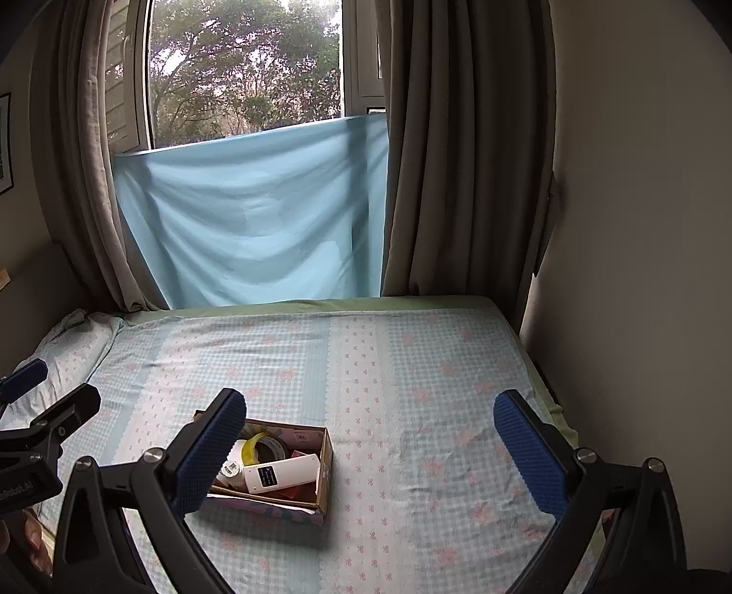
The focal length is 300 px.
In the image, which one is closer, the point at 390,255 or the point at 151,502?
the point at 151,502

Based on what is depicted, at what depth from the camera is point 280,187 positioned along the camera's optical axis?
1.040m

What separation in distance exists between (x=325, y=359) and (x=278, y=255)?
1.862 ft

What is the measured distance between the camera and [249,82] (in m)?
0.824

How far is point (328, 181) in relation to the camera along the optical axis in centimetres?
104.2

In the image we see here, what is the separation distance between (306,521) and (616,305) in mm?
892

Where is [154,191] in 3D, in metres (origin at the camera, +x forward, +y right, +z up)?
(0.966, -0.913, 0.466)

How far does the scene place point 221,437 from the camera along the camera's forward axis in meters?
0.089

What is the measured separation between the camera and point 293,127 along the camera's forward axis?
36.32 inches

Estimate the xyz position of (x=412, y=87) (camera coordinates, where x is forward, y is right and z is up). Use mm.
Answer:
(684, 132, 612)

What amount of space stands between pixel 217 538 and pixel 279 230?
106.8 cm

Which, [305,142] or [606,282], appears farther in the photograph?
[305,142]

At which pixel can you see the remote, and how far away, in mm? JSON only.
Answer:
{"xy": [282, 475], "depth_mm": 468}

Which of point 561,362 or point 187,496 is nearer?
point 187,496

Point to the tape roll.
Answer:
[256, 448]

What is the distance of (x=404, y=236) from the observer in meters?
0.965

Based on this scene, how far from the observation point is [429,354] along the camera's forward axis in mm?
817

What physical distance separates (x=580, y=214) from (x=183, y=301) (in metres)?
1.704

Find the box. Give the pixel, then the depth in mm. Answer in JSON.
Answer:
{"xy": [323, 465], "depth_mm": 468}

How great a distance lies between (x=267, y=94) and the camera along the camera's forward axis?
0.862 meters
